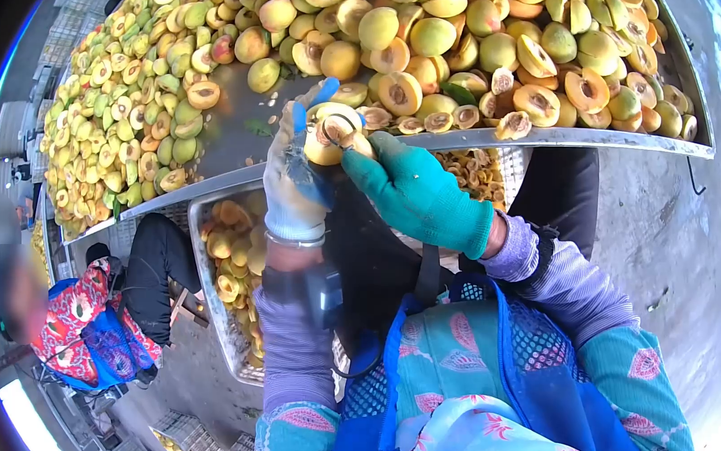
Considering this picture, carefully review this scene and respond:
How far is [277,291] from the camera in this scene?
27.4cm

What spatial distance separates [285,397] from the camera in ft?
0.832

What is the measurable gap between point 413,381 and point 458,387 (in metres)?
0.039

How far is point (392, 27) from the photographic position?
0.848 ft

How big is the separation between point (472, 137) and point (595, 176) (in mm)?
256

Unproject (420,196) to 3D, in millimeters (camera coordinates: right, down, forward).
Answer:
(45, -22, 205)

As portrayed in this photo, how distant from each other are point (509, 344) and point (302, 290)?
0.641 feet

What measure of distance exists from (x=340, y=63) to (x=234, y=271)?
0.520m

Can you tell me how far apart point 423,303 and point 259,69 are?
428mm

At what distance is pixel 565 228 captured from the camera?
1.099 feet

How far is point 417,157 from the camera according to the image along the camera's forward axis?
21.5 cm

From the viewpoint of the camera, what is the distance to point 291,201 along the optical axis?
0.228 metres

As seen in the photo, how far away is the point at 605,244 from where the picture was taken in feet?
1.982

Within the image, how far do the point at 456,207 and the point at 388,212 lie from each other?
0.178ft

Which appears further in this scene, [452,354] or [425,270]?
[425,270]

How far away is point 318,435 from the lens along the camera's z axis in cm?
19.5

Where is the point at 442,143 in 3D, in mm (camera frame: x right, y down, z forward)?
(91, -94, 293)

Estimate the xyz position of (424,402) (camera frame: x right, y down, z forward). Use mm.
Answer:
(49, 142, 183)

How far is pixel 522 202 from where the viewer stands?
0.400 metres
